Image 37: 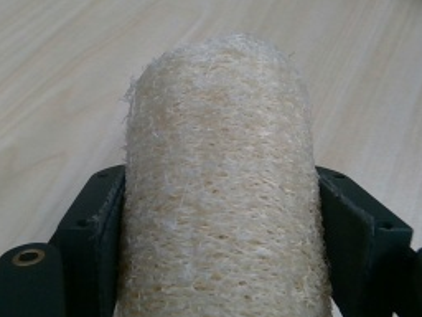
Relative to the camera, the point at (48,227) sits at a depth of 14 centimeters.
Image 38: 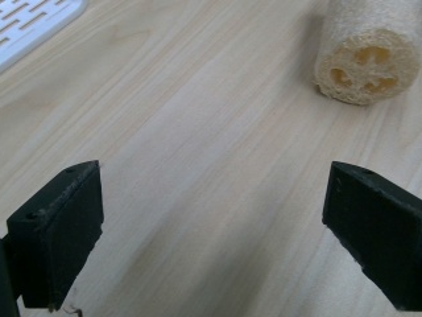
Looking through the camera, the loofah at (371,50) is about 14 centimeters away.
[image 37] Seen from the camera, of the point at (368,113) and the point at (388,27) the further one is the point at (388,27).
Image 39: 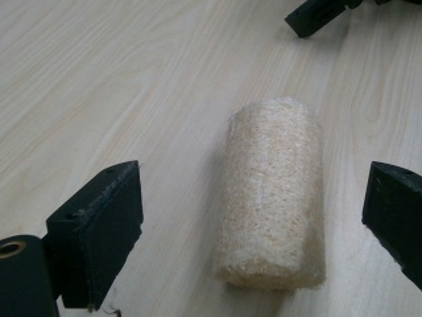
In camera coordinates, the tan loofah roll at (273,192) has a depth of 11 centimeters.
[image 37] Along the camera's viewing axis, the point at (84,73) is 18 centimeters out.
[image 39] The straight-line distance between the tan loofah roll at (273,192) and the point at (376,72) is 16 centimeters.
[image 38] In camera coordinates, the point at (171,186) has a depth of 14 centimeters.
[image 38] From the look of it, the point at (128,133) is 15 centimeters from the camera.
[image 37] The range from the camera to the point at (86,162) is 15 centimeters.
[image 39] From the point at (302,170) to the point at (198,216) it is 7 centimeters.
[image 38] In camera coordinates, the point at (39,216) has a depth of 6 centimeters.
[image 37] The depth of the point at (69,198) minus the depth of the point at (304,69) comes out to -5 centimeters.
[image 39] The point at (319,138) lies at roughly 14 centimeters from the camera.
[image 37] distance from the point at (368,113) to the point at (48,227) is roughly 16 centimeters
